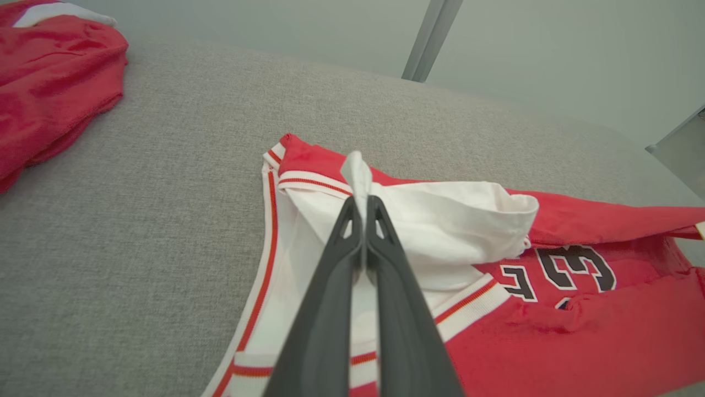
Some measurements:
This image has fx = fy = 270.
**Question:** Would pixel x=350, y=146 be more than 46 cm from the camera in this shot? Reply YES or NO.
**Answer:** NO

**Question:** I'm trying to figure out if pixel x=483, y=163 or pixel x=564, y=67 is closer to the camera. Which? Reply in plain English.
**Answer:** In the comparison between pixel x=483, y=163 and pixel x=564, y=67, the closer to the camera is pixel x=483, y=163.

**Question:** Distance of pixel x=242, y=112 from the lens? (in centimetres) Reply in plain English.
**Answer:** As far as I can tell, pixel x=242, y=112 is 24.1 cm from the camera.

